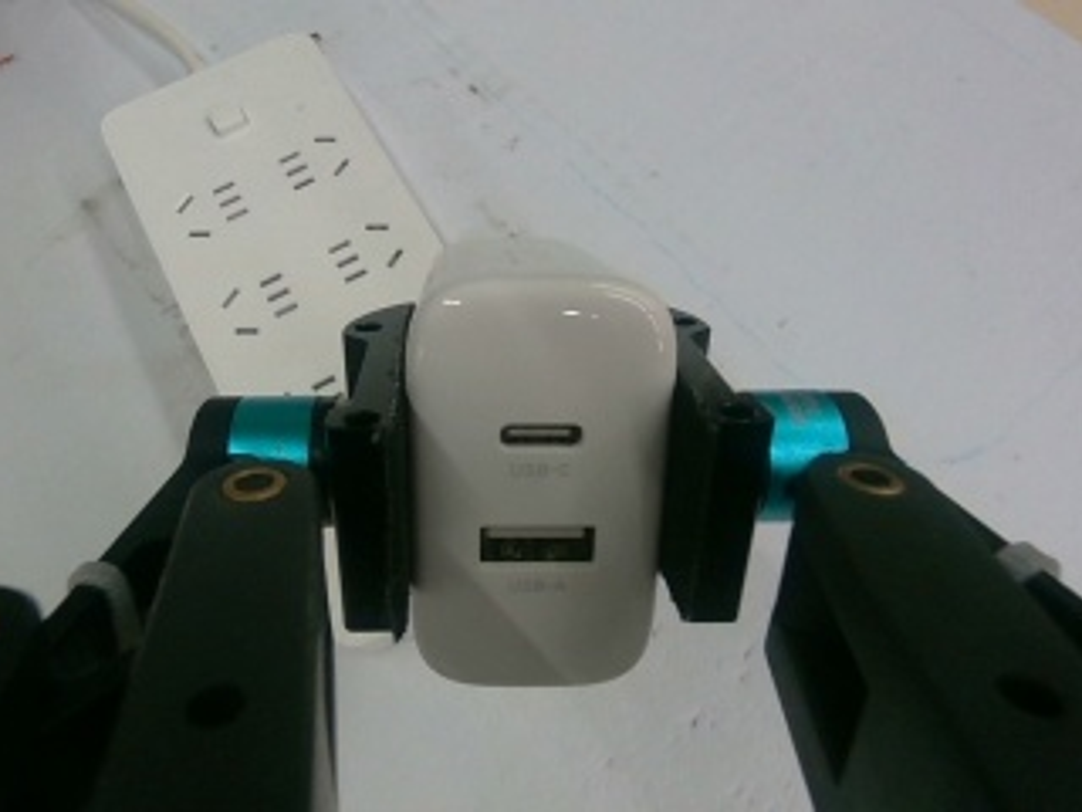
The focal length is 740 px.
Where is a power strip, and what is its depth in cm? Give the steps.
Position in the image: (289, 221)
Edges: (167, 277), (394, 172)
Size in the image = sqrt((394 - 167)^2 + (277 - 172)^2) = 250 px
True size ≈ 8.3 cm
Distance = focal length * true size / size in the image = 740 * 8.3 / 250 = 24.6 cm
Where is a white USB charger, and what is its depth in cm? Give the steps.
Position in the image: (546, 475)
Edges: (414, 463), (664, 463)
Size in the image = 664 - 414 = 250 px
True size ≈ 3.3 cm
Distance = focal length * true size / size in the image = 740 * 3.3 / 250 = 9.8 cm
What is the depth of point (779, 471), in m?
0.09
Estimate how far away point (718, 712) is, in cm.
21.7
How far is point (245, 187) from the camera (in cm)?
25.1
